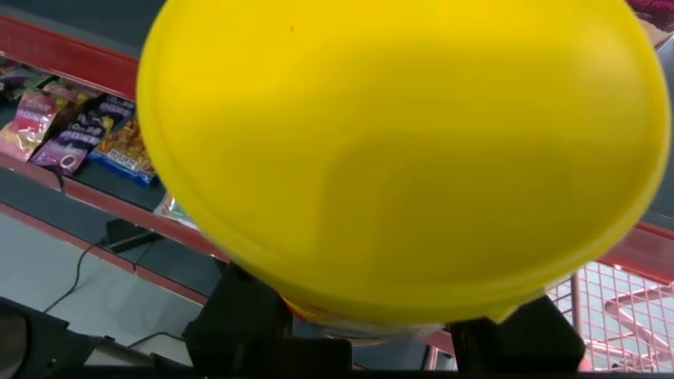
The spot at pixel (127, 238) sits 1.049 m from the camera.
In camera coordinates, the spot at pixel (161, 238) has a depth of 1.075 m.
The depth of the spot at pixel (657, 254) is 0.231 m.
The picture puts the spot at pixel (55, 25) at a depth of 0.323 m.
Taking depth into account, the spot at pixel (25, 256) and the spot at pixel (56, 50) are 1.225 m apart.
